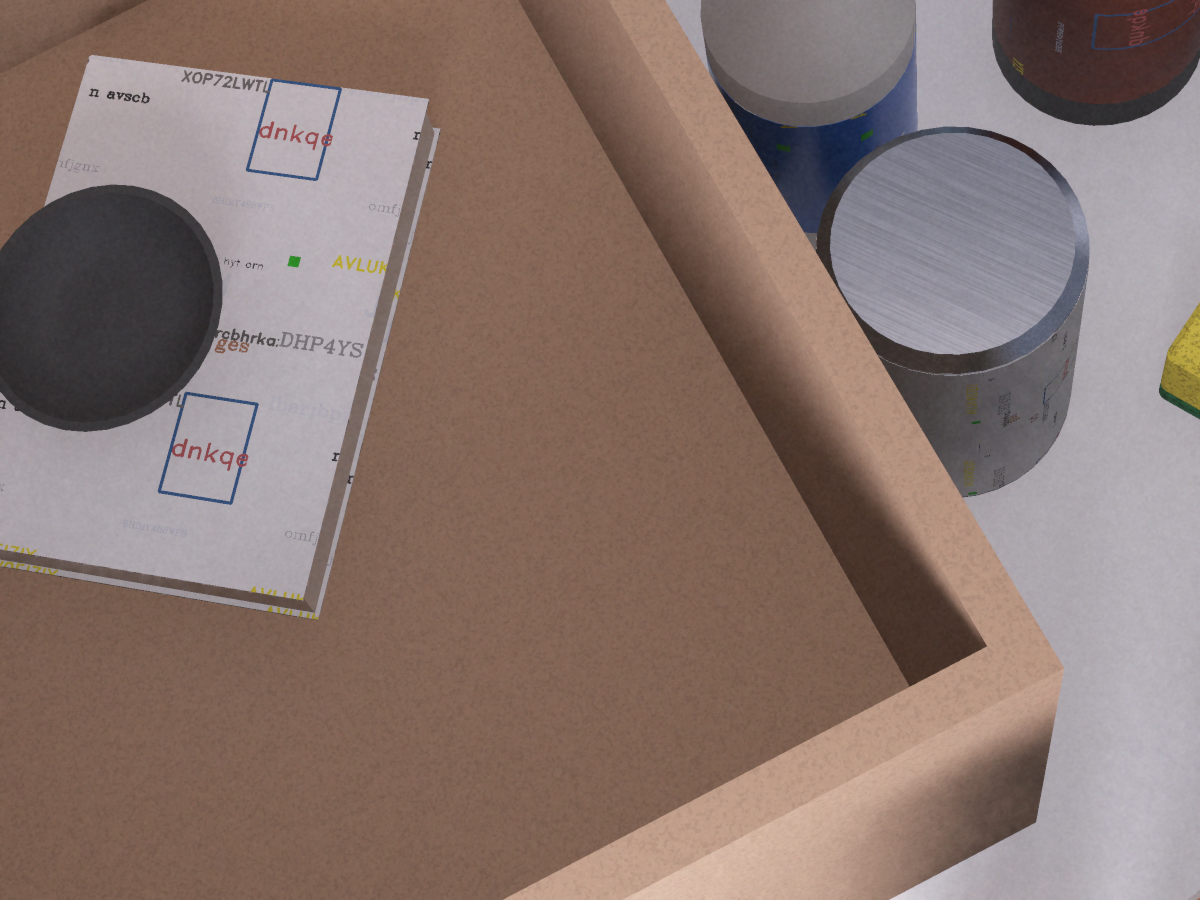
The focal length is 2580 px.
At what distance from the camera does the surface at (315, 454) appear? Roughly is fine. 792 mm
At what distance from the camera does the surface at (875, 654) appear? Roughly is fine. 772 mm
At what distance from the camera does the book seen at (276, 356) appear? Roughly is fine. 805 mm
At what distance from the camera does the surface at (206, 812) appear? Roughly is fine. 780 mm
At what distance from the camera does the surface at (161, 396) appear? Roughly is fine. 782 mm
At what distance from the camera does the can seen at (965, 291) appear? Roughly is fine. 693 mm
What's farther from the viewpoint: the surface at (6, 577) or the surface at (906, 387)? the surface at (6, 577)
Is the separation between the surface at (676, 534) and the camera under 600 mm? Yes or no? no
